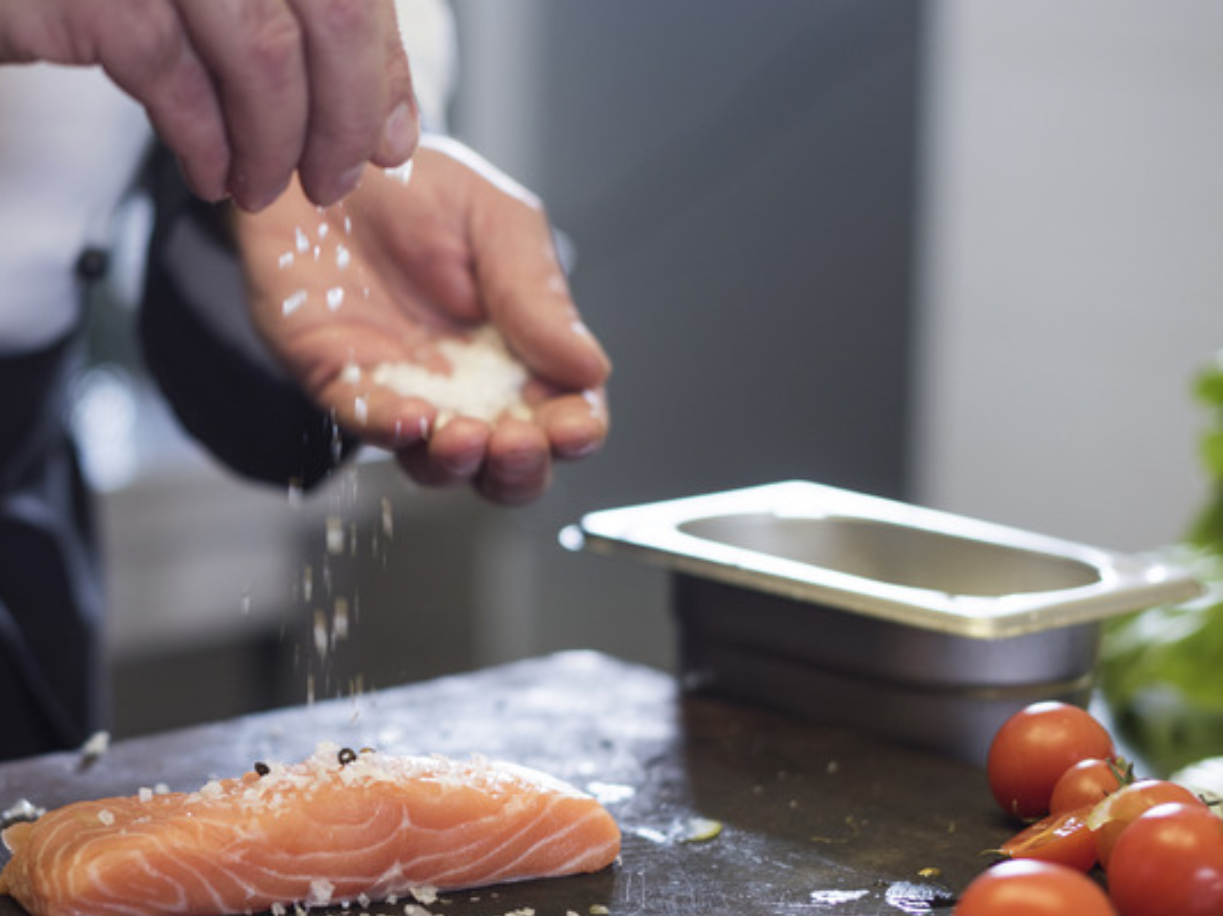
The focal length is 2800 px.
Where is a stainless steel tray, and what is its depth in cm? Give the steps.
Location: (877, 607)
Endpoints: (561, 538), (1189, 598)
Size in the image = sqrt((1189 - 561)**2 + (598 - 538)**2) = 631 px
True size ~ 16.8 cm
Depth = focal length * true size / size in the image = 2800 * 16.8 / 631 = 74.5 cm
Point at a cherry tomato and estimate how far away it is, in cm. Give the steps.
Location: (1040, 754)
Endpoints: (994, 795), (1088, 712)
Size in the image = sqrt((1088 - 994)**2 + (795 - 712)**2) = 125 px
True size ~ 3.0 cm
Depth = focal length * true size / size in the image = 2800 * 3.0 / 125 = 67.2 cm
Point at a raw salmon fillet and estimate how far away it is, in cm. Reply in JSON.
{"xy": [304, 839], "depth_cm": 63.4}
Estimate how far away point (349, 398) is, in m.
0.728
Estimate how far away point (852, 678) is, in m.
0.738
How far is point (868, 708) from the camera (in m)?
0.737
